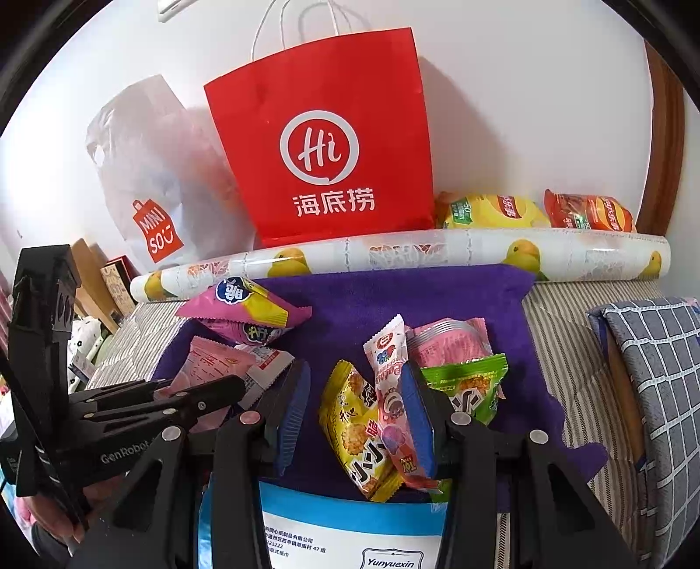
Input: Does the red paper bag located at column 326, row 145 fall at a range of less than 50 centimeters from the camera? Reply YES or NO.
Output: YES
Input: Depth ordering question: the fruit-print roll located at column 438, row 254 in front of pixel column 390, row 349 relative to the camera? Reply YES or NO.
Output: NO
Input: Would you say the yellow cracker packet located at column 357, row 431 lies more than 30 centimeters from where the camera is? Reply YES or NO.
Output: NO
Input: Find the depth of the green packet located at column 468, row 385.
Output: 13.4 centimeters, roughly.
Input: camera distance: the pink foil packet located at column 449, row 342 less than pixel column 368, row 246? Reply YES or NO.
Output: YES
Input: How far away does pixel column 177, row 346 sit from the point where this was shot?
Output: Roughly 22.8 centimeters.
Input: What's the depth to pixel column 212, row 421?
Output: I'd say 14.5 centimeters.
